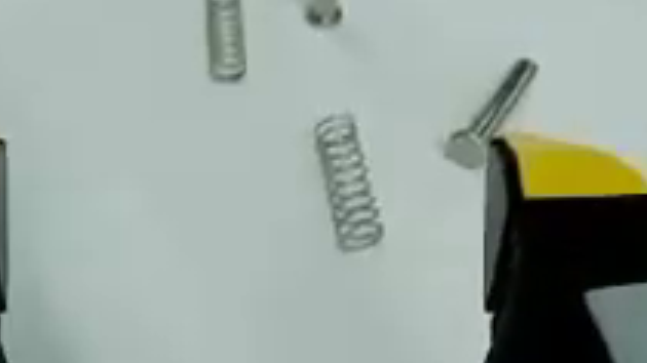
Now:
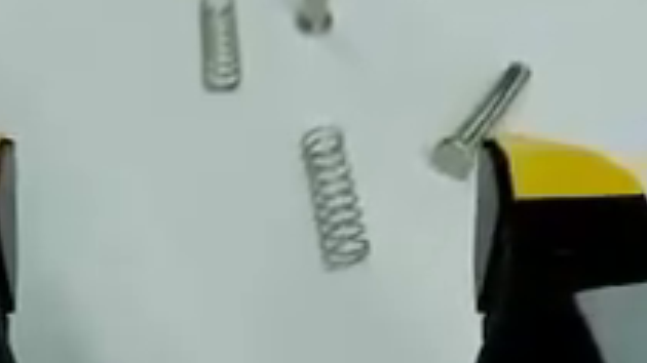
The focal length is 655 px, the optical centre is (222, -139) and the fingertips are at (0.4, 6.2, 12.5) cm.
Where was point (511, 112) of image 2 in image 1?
[519, 108]
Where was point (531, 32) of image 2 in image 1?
[533, 33]
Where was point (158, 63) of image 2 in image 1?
[165, 55]
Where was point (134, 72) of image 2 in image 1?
[145, 62]
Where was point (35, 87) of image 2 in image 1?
[39, 80]
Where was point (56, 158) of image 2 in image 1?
[54, 154]
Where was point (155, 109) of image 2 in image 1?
[161, 100]
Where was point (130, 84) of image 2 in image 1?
[142, 74]
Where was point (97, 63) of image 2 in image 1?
[108, 52]
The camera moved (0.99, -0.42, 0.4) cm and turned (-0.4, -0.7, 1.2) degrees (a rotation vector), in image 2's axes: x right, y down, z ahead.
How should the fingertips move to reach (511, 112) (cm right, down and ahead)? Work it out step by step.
In image 1: (519, 108)
Lens distortion: too large to triangulate
Depth by eye ≈ 23.2 cm
Right of the camera ≈ 11.7 cm
Down from the camera ≈ 10.2 cm
From the fingertips = (right, down, depth) − fingertips = (11.7, 10.2, 23.2) − (0.4, 6.2, 12.5) = (11.3, 4.0, 10.7) cm
Between the fingers? no
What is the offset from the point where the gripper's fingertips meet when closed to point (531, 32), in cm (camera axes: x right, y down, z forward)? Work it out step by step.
In image 1: (533, 33)
Lens distortion: too large to triangulate
Depth by eye ≈ 27.0 cm
Right of the camera ≈ 14.2 cm
Down from the camera ≈ 7.9 cm
From the fingertips = (right, down, depth) − fingertips = (14.2, 7.9, 27.0) − (0.4, 6.2, 12.5) = (13.8, 1.7, 14.5) cm
Between the fingers? no
